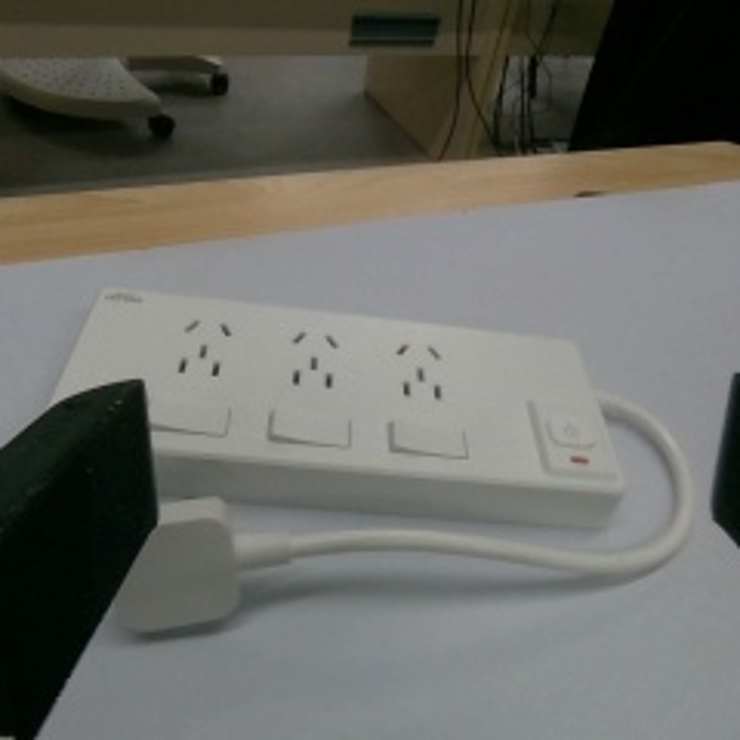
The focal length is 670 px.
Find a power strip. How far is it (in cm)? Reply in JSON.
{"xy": [325, 408], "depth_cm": 25.4}
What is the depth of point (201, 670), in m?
0.203
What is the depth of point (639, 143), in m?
1.422
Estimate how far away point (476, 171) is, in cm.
52.1
